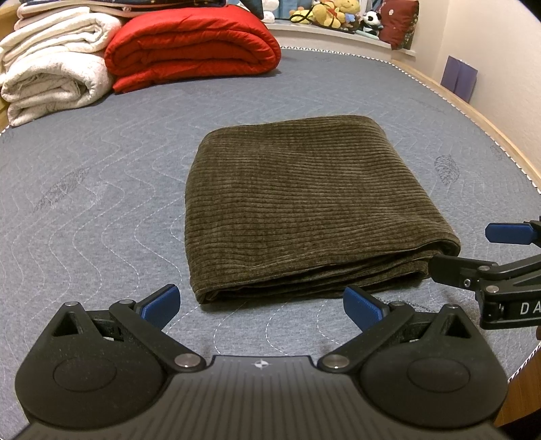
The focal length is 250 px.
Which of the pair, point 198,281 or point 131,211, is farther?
point 131,211

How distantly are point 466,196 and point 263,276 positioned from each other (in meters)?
0.435

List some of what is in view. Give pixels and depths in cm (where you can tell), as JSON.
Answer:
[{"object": "rolled red quilt", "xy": [192, 47], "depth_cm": 62.9}, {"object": "brown corduroy pants", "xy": [304, 210]}, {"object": "grey quilted mattress", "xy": [101, 210], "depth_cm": 32.0}]

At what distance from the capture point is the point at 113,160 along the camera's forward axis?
401 millimetres

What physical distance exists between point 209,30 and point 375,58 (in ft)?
3.420

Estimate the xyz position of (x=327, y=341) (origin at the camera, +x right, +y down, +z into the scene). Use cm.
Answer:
(6.0, 10.6, 21.6)

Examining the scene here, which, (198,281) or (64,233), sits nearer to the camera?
(198,281)

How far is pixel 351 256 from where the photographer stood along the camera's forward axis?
8.42 inches

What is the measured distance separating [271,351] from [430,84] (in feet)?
4.377

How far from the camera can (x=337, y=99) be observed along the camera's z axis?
61.3cm

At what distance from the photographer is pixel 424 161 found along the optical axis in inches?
17.08

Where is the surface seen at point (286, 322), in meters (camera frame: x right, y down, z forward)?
(0.022, 0.090, 0.230)

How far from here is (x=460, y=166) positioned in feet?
1.450

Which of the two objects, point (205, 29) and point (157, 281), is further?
point (205, 29)

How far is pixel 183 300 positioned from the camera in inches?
9.44

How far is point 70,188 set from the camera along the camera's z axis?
351 millimetres

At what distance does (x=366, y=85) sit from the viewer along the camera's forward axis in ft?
2.444

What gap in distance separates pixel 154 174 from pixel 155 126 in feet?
0.601
